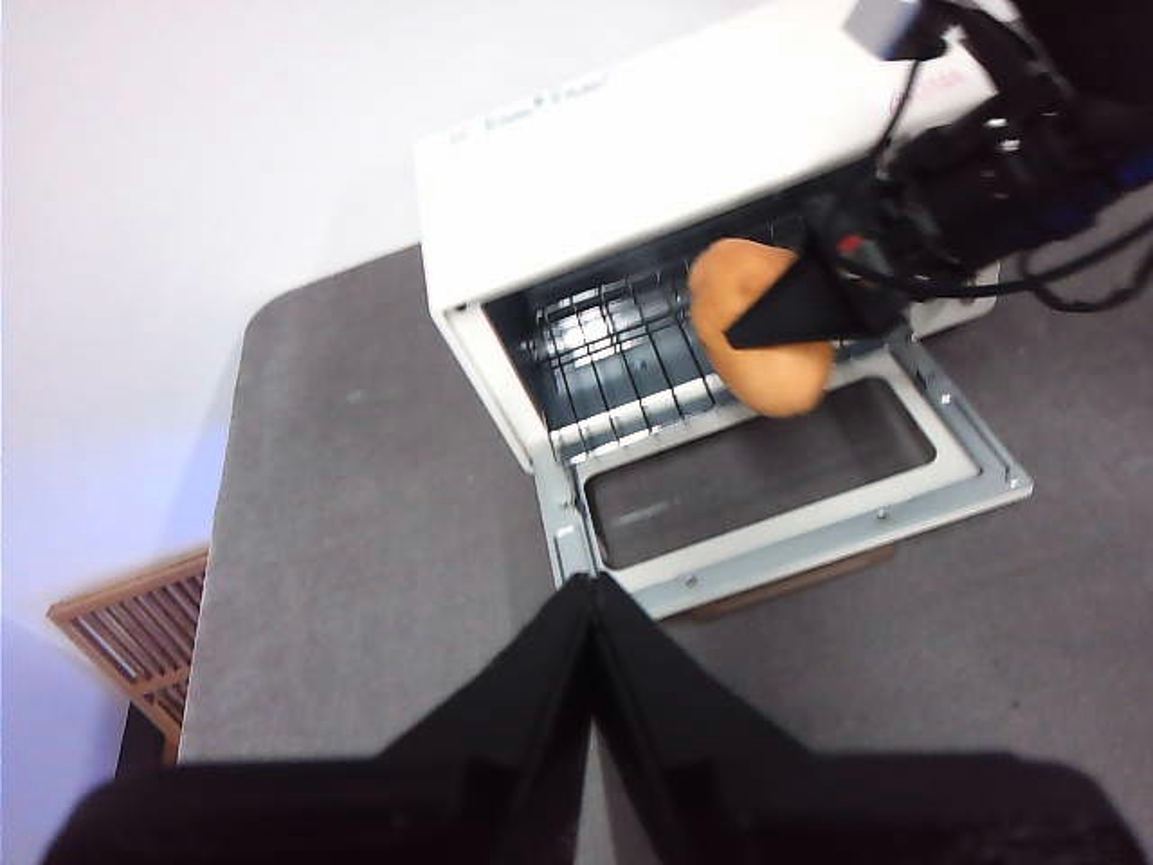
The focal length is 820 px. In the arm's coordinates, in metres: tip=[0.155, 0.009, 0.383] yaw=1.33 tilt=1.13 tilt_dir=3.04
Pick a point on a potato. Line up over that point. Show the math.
Potato: at (779, 375)
Where the gripper would land: below the picture
Error right in the picture ~ 0.046 m
Error up in the picture ~ 0.288 m
Picture right, in the arm's axes = (cos(yaw), sin(yaw)) = (cos(1.33), sin(1.33)) = (0.238, 0.971)
Picture up, in the arm's axes = (-sin(yaw), cos(yaw)) = (-0.971, 0.238)
Move = error right * picture right + error up * picture up = 0.046 * (0.238, 0.971) + 0.288 * (-0.971, 0.238) = (-0.269, 0.113) m
Target = tip + move = (0.155, 0.009) + (-0.269, 0.113) = (-0.114, 0.122) m
Length of the move = sqrt((-0.269)**2 + 0.113**2) = 0.292 m
Lined up before moving (within 0.02 m)? 0.292 >= 0.02, so no
